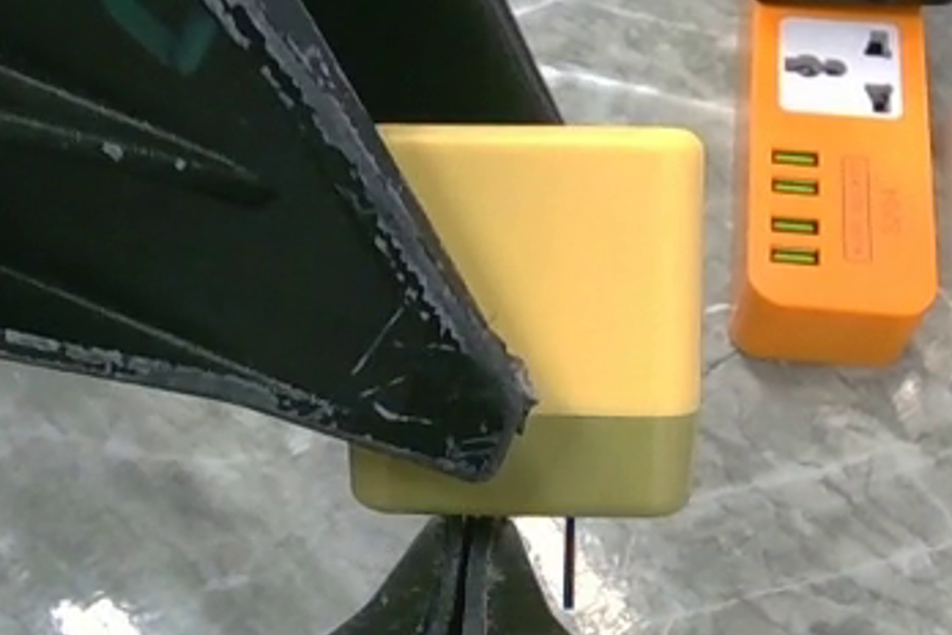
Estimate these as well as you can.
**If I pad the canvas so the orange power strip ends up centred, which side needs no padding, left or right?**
Left

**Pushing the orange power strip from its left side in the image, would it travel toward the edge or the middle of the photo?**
The edge

